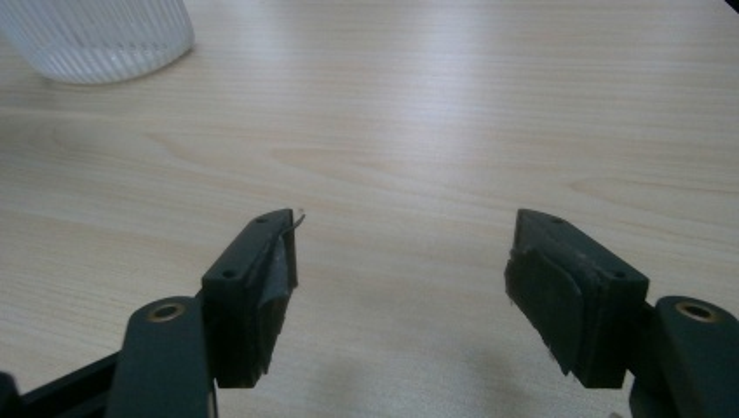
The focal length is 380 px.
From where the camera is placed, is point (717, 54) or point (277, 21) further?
point (277, 21)

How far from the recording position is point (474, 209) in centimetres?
18.8

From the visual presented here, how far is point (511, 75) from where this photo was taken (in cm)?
27.6

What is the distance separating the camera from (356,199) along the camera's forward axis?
0.198 meters

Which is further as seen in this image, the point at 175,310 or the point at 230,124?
the point at 230,124

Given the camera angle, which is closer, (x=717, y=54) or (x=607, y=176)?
(x=607, y=176)

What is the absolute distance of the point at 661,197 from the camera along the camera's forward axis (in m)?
0.184

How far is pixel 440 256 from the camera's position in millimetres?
169

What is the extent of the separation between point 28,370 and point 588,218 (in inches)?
9.66

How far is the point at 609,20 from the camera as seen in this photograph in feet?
1.076

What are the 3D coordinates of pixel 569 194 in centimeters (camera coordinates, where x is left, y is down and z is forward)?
(-10.1, -0.7, 19.0)

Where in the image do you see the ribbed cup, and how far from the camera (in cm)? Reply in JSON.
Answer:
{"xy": [96, 39], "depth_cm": 27.8}

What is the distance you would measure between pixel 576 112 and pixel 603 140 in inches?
1.21

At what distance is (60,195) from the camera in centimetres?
21.9

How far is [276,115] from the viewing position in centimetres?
26.2

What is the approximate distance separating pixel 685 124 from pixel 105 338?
1.045 ft

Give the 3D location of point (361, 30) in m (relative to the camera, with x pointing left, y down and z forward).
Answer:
(0.007, -0.166, 0.353)

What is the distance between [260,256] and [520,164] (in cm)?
17.3
